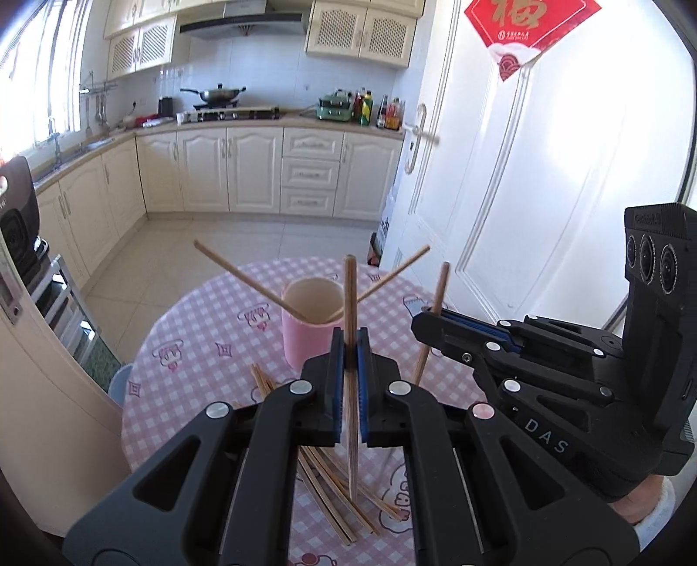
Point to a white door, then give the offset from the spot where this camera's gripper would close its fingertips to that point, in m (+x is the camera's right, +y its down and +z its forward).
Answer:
[544, 195], offset (0.353, -0.167, 0.255)

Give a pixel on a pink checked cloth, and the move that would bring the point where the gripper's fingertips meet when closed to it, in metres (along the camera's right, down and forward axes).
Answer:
(196,348), offset (-0.221, 0.079, 0.196)

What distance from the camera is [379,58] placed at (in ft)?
4.91

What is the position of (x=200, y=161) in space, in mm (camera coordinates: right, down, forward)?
(-1076, -760, 1596)

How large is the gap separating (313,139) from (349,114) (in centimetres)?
33.6

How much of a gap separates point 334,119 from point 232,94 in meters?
0.82

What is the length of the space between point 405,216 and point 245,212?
55.93 inches

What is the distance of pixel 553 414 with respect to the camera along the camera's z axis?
60 millimetres

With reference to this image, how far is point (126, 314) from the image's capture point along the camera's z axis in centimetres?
106.6

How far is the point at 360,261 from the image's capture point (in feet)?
5.64

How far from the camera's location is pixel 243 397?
28.8cm

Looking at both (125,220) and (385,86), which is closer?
(125,220)

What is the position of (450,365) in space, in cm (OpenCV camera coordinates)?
(15.1, 14.7, 37.2)

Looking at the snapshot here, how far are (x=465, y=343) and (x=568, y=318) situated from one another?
38.6 centimetres

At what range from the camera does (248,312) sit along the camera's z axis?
0.40 m

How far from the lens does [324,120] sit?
1676 millimetres

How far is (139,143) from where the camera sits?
1.38 m

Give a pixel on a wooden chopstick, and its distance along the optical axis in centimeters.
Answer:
[350, 296], 12.6 centimeters

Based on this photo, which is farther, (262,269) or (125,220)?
(125,220)

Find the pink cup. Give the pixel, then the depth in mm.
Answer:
[305,348], 292 mm

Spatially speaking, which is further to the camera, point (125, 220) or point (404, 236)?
point (125, 220)
